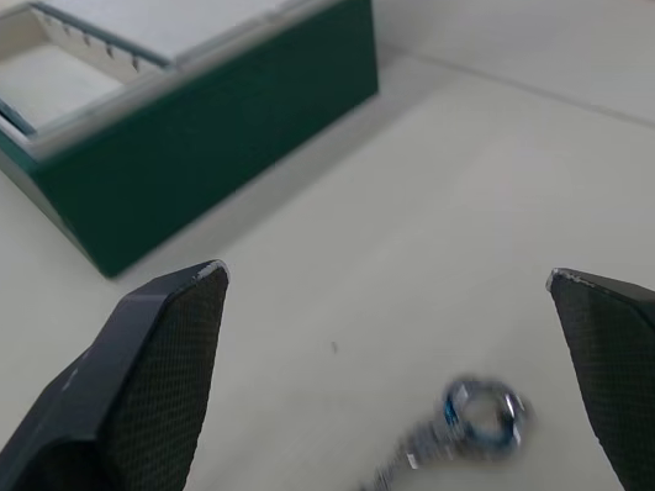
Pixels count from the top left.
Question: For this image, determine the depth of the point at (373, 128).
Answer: I'd say 24.8 cm.

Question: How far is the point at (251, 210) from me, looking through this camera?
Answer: Its depth is about 21.7 cm.

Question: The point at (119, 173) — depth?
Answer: 17.7 cm or so.

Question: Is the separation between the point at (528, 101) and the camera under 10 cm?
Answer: no

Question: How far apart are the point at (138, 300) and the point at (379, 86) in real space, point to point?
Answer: About 23.1 cm, straight-line.

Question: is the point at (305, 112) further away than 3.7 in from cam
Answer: yes

